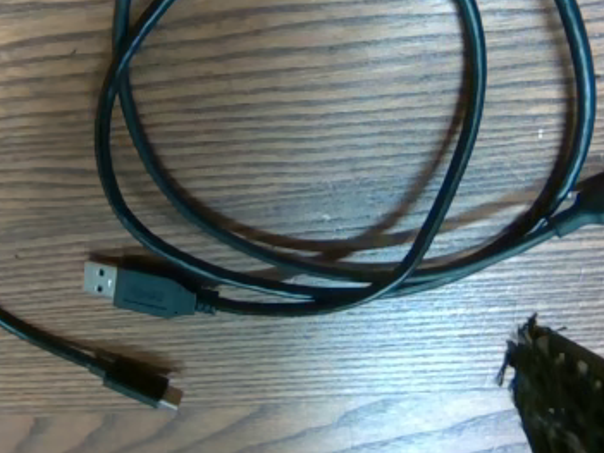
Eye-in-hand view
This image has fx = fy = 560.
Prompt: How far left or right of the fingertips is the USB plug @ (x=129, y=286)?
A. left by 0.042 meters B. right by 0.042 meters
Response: A

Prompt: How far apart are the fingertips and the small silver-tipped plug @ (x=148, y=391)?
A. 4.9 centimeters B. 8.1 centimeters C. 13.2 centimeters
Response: C

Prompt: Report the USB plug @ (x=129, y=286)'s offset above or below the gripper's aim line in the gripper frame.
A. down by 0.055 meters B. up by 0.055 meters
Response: A

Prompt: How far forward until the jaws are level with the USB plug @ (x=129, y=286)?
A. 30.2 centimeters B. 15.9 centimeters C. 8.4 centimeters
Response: C

